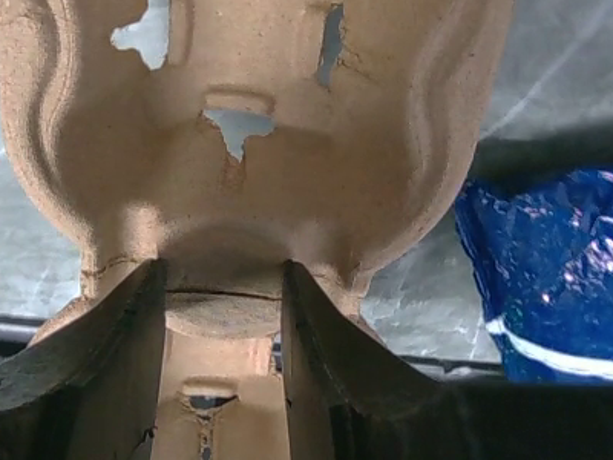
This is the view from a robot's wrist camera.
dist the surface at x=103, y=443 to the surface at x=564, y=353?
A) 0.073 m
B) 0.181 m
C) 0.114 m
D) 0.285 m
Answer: B
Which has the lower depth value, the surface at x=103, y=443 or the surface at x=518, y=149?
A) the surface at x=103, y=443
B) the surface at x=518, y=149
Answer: A
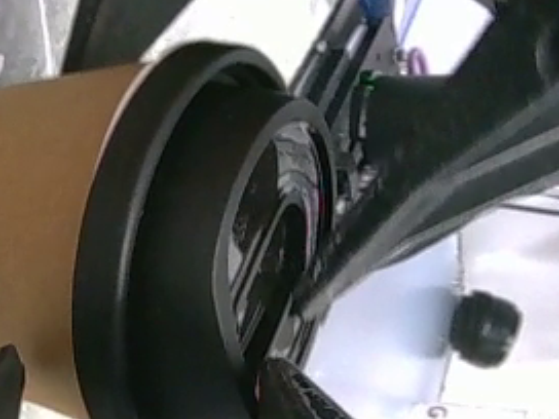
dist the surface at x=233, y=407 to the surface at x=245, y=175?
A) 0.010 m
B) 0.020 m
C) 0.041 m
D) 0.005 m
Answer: C
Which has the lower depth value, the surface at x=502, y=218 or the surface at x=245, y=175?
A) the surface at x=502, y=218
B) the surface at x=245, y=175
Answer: B
